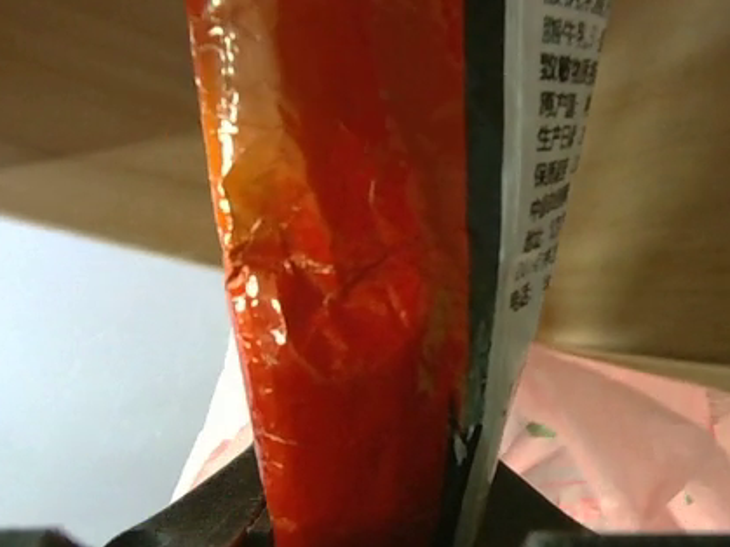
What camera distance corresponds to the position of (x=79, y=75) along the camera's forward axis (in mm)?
208

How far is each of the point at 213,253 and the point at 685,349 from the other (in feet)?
0.481

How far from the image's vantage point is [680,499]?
24.8 cm

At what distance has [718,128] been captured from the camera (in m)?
0.185

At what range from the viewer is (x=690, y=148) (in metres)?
0.193

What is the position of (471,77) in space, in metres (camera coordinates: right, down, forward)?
(0.010, -0.018, 0.062)

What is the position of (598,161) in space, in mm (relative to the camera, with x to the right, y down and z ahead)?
(80, -38, 232)

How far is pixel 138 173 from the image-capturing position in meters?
0.218

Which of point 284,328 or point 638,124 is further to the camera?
point 638,124

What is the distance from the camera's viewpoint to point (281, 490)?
67mm

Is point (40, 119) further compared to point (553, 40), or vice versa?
point (40, 119)

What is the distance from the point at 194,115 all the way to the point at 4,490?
75.1cm

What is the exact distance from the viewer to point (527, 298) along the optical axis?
73mm

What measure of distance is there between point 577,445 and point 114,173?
179mm

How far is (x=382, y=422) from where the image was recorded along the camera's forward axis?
6.6cm

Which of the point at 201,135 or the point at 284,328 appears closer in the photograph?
the point at 284,328

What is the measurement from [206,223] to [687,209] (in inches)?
5.79

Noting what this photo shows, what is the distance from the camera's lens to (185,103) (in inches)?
8.69

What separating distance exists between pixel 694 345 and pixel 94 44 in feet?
0.621

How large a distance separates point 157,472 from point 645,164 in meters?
0.794

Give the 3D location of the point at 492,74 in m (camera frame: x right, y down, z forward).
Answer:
(0.012, -0.018, 0.063)
